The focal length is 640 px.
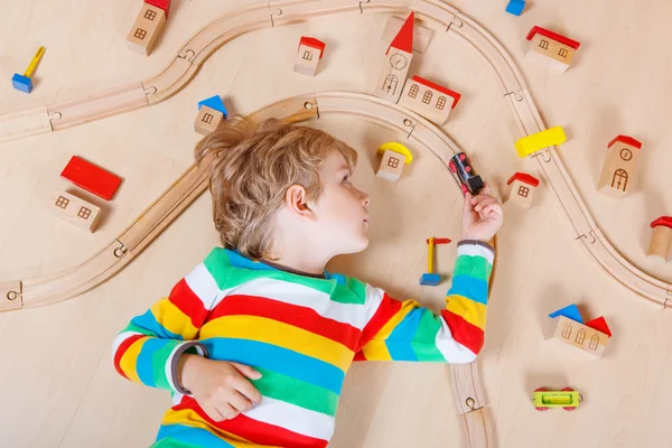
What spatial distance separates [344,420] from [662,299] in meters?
0.62

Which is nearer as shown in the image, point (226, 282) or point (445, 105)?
point (226, 282)

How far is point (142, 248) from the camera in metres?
1.16

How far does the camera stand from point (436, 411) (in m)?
1.12

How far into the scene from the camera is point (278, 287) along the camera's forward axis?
1.01m

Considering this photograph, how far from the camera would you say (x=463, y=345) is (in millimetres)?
1050

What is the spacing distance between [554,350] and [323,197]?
0.51m

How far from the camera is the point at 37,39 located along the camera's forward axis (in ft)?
4.18

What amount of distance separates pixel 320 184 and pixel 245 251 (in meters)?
0.17

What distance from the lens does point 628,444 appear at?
1117 millimetres

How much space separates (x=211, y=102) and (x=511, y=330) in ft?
2.29

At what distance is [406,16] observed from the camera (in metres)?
1.30

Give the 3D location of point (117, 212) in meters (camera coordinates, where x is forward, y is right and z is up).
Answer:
(1.18, -0.40, 0.02)

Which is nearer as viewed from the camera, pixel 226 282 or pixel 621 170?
pixel 226 282

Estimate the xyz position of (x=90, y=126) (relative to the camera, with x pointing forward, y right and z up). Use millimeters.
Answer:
(1223, -469, 187)

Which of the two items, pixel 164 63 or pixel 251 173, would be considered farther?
pixel 164 63

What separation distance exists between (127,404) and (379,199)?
1.89 feet

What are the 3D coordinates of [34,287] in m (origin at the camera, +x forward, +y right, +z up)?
(1.12, -0.53, -0.11)

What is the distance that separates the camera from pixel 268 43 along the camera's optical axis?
1.29 m

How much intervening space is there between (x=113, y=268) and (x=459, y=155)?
2.15ft

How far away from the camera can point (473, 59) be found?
1.30 metres
